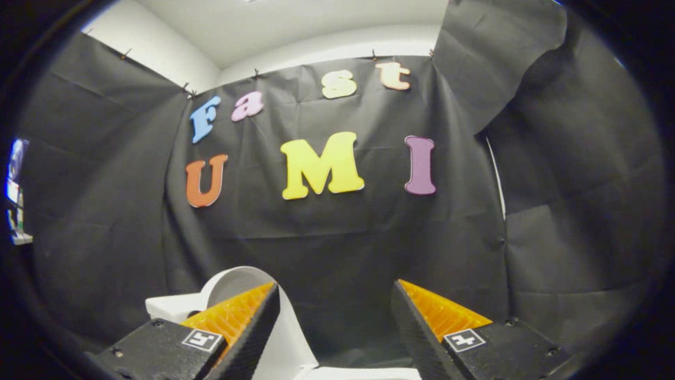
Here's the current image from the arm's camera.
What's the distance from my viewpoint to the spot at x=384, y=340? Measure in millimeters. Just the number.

830

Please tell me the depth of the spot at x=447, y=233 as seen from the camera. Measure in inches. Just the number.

35.2

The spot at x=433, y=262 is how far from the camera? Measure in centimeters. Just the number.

89.0

